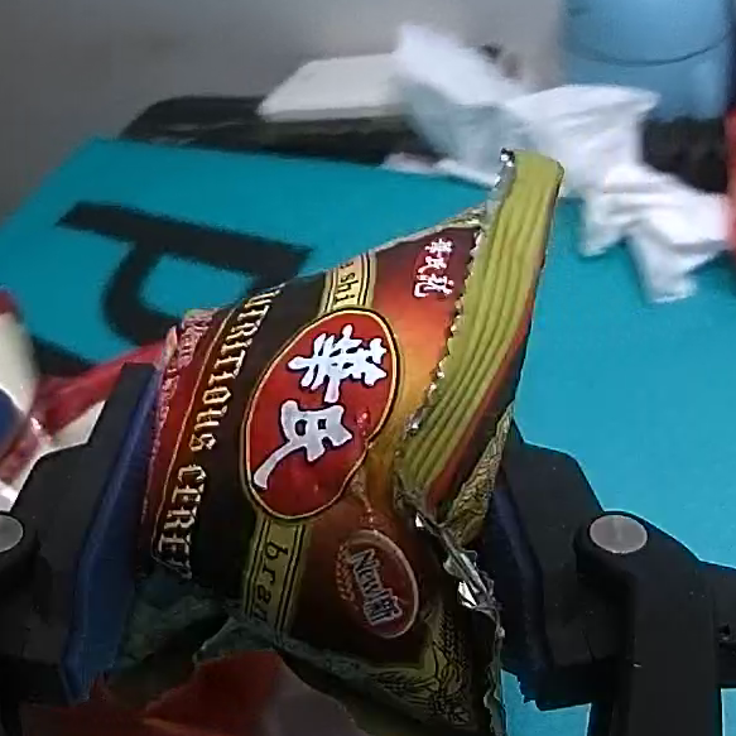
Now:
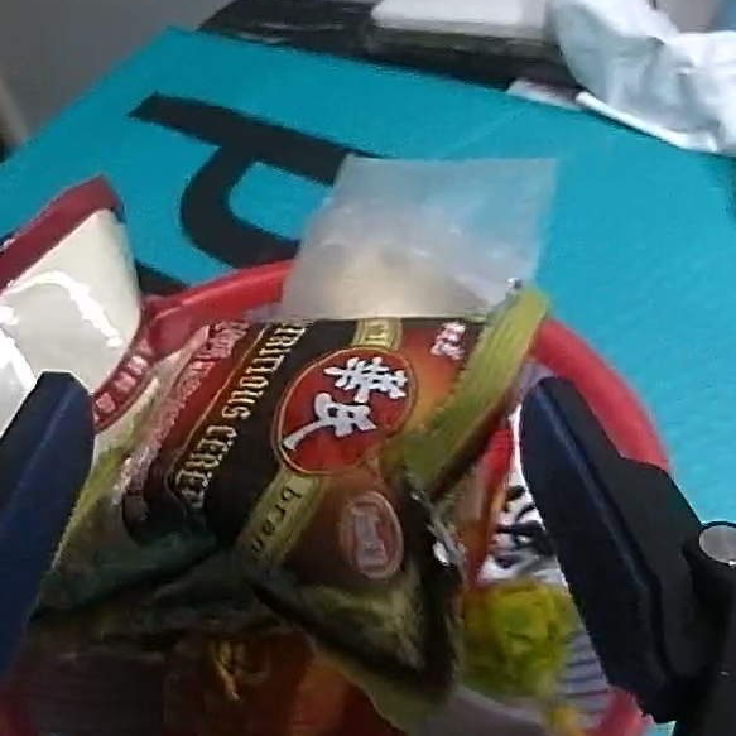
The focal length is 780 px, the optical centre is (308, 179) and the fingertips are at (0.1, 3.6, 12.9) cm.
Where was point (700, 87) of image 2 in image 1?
[538, 142]
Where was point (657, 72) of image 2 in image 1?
[500, 134]
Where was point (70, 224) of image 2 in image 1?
out of view
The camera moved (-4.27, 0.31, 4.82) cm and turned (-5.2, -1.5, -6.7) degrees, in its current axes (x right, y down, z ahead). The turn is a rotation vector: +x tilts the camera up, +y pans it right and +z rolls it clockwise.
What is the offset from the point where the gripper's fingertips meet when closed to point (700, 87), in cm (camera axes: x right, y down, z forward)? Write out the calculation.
Match in image 1: (538, 142)
Lens distortion: too large to triangulate
Depth ≈ 28.3 cm
Right of the camera ≈ 15.7 cm
Down from the camera ≈ -3.7 cm
Offset = (right, down, depth) - fingertips = (15.7, -3.7, 28.3) - (0.1, 3.6, 12.9) = (15.6, -7.3, 15.4) cm
If I closed now, would that point be between the fingertips? no
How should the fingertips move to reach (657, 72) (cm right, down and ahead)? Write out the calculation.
Match in image 1: (500, 134)
Lens distortion: too large to triangulate
Depth ≈ 29.7 cm
Right of the camera ≈ 14.4 cm
Down from the camera ≈ -4.4 cm
Offset = (right, down, depth) - fingertips = (14.4, -4.4, 29.7) - (0.1, 3.6, 12.9) = (14.3, -8.0, 16.8) cm
If I closed now, would that point be between the fingertips? no
